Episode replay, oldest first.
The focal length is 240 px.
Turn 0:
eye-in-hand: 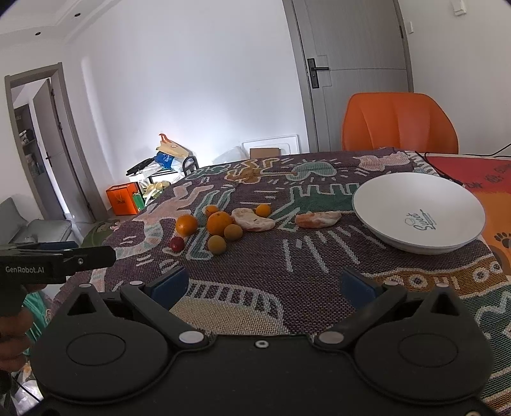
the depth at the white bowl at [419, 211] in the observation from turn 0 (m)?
0.32 m, roughly.

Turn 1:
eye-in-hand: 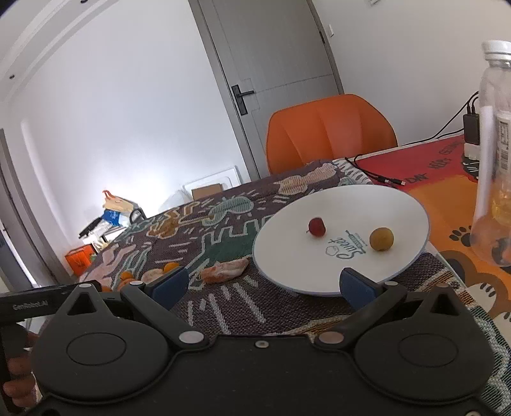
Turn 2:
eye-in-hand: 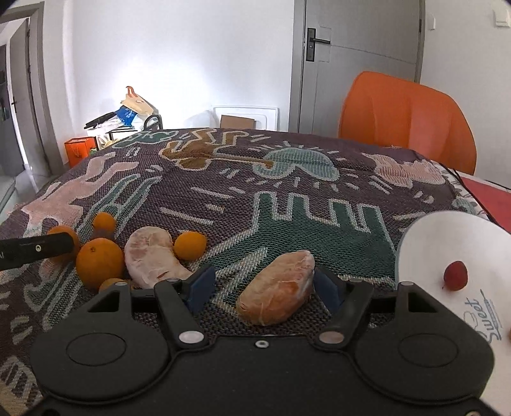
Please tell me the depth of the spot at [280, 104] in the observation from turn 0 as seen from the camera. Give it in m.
Roughly 1.71 m from the viewpoint.

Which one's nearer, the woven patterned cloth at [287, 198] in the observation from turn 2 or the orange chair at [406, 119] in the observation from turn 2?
the woven patterned cloth

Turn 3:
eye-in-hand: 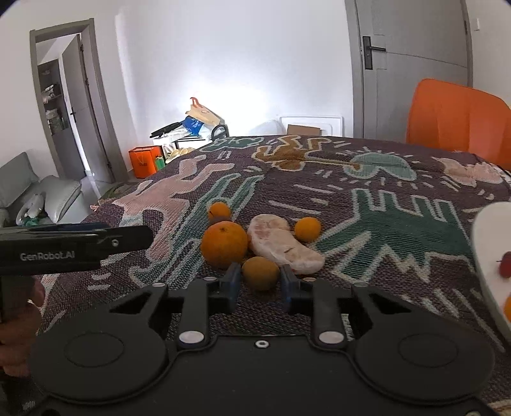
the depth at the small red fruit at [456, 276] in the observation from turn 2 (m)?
About 0.14 m.

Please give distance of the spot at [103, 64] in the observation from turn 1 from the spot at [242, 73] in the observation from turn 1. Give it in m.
Around 1.24 m, point to point.

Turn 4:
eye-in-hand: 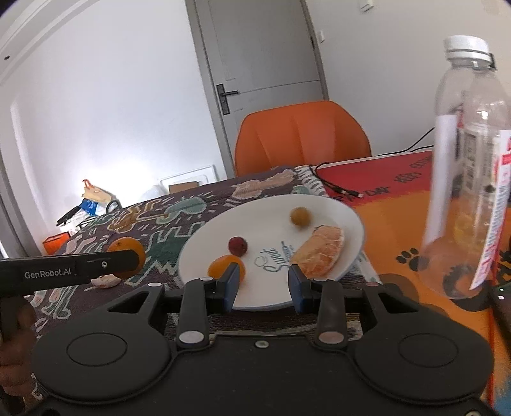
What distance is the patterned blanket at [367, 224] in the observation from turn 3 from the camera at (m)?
0.23 m or so.

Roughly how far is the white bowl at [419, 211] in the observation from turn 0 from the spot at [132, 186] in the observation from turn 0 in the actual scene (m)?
Estimated: 2.53 m.

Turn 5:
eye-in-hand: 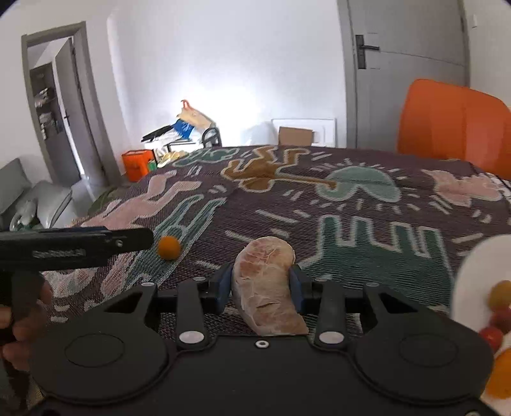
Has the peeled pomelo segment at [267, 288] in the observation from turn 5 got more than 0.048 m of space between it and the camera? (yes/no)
yes

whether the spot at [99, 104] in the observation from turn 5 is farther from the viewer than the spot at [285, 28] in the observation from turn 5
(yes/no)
yes

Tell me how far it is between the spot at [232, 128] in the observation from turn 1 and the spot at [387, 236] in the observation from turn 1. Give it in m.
Somewhere around 1.65 m.

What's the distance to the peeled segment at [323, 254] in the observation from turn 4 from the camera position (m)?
0.22 m or so.

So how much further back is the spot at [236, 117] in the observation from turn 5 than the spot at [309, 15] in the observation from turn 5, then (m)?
by 0.62 m

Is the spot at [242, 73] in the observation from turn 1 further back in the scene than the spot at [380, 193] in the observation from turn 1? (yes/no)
yes

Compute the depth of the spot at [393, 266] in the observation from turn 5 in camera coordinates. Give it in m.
Maybe 0.18 m.

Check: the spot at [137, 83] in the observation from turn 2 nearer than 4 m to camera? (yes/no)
yes

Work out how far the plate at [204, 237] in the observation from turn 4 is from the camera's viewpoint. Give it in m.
0.30 m, roughly.

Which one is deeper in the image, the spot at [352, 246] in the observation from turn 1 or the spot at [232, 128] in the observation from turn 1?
The spot at [232, 128] in the observation from turn 1 is farther.

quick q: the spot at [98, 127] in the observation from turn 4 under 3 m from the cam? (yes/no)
yes

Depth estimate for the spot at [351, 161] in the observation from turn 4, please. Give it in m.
The camera is 0.59 m from the spot at [351, 161] in the observation from turn 4.

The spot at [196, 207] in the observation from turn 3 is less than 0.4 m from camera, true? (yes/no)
yes

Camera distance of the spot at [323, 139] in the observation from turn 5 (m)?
Roughly 1.56 m from the viewpoint.

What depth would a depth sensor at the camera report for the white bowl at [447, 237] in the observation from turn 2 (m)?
Estimated at 0.17 m.

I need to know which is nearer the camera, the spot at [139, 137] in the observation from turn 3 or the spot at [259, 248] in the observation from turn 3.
The closer one is the spot at [259, 248] in the observation from turn 3.

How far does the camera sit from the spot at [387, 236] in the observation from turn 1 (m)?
Its depth is about 0.23 m.

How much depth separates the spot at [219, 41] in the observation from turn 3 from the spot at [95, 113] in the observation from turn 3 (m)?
Roughly 0.56 m.

